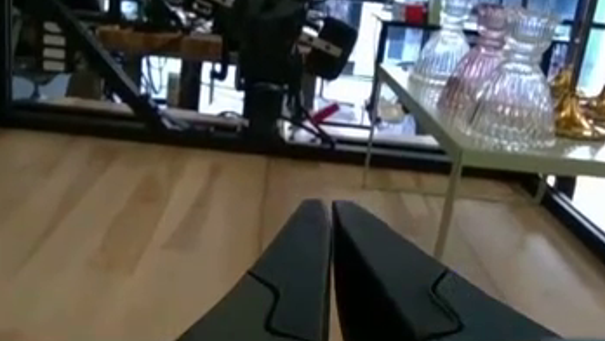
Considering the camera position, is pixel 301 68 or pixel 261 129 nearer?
pixel 301 68

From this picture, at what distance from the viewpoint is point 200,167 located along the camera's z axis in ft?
2.316

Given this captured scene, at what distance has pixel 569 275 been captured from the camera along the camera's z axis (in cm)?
55.1

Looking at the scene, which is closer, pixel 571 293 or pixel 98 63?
pixel 571 293

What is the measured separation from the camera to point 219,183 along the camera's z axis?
66.3 centimetres

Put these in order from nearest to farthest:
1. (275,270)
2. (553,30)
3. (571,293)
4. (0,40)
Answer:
(275,270), (553,30), (571,293), (0,40)

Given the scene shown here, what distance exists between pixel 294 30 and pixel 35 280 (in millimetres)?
331

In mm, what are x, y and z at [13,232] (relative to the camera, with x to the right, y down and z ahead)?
(-257, 55, 497)

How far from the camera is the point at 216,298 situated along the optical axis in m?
0.443

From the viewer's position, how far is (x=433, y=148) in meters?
0.830

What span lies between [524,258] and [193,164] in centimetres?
39.7

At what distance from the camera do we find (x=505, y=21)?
0.417 m

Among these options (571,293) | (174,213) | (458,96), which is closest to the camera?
(458,96)

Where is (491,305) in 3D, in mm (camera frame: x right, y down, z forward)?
(22, 16, 68)

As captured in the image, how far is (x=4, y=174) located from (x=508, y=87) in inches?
20.46

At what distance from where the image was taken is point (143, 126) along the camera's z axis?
767 millimetres

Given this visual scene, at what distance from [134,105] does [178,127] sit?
2.55 inches

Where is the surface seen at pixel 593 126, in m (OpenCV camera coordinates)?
(0.231, -0.036, 0.453)

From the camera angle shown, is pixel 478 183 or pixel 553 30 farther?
pixel 478 183

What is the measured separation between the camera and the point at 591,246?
0.613 m

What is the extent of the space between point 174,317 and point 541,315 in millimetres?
296

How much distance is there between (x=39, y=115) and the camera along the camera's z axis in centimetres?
76.5
